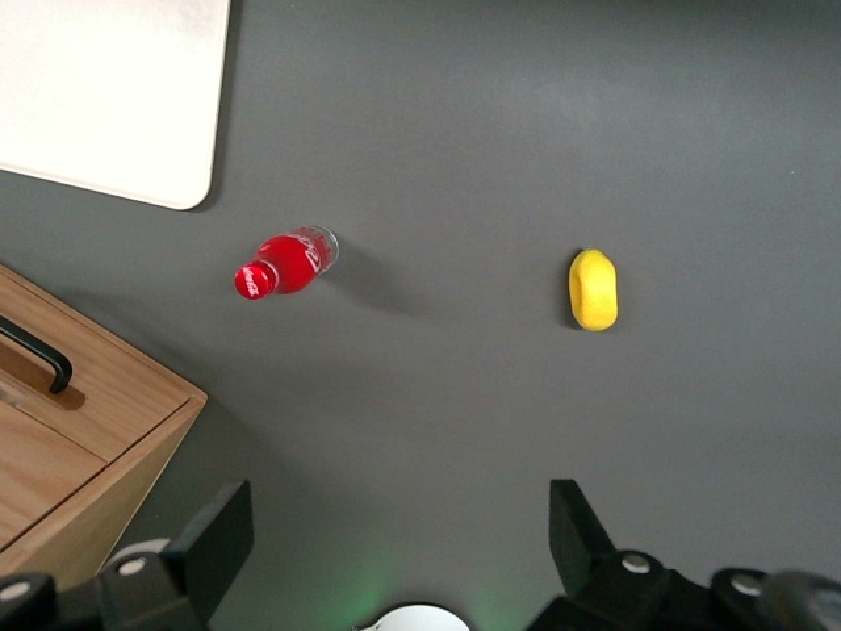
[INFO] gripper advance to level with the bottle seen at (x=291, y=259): 27.2 cm.
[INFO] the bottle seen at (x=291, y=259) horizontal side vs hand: Left.
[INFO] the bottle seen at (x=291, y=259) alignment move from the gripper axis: 10.3 cm left, 6.6 cm up.
